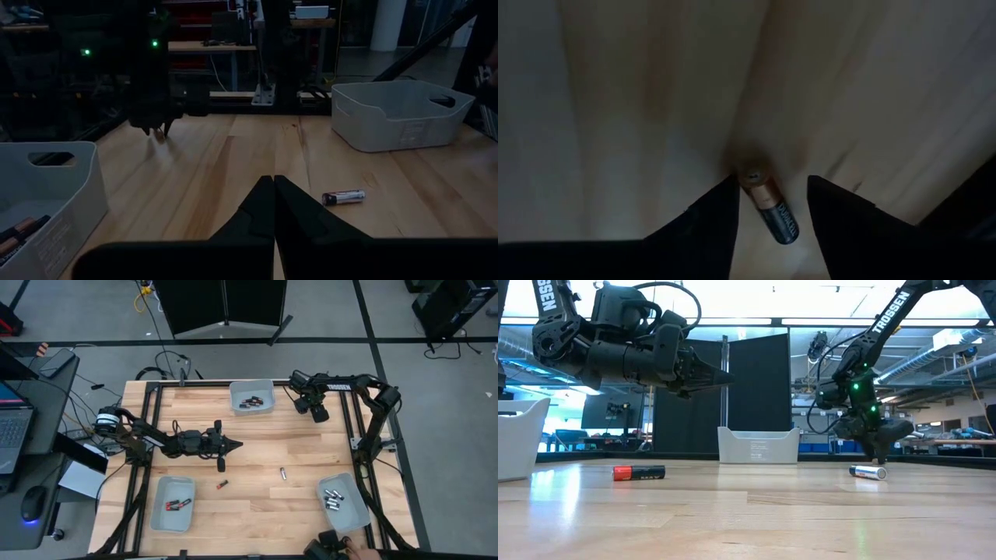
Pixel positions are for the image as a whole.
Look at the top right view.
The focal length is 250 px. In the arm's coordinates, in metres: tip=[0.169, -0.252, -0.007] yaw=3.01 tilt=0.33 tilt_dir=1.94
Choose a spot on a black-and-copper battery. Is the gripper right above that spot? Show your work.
Black-and-copper battery: at (766, 206)
Going straight down, the gripper lands at: (772, 185)
Error right in the picture ≈ -0.005 m
Error up in the picture ≈ -0.004 m
Picture right, in the arm's axes = (cos(yaw), sin(yaw)) = (cos(3.01), sin(3.01)) = (-0.991, 0.131)
Picture up, in the arm's axes = (-sin(yaw), cos(yaw)) = (-0.131, -0.991)
Move = error right · picture right + error up · picture up = -0.005 · (-0.991, 0.131) + (-0.004) · (-0.131, -0.991) = (0.005, 0.003) m
Goal = tip + move = (0.169, -0.252) + (0.005, 0.003) = (0.174, -0.249) m
Distance to move = √(0.005² + 0.003²) = 0.006 m
Lined up (within 0.02 m)? 0.006 < 0.02, so yes
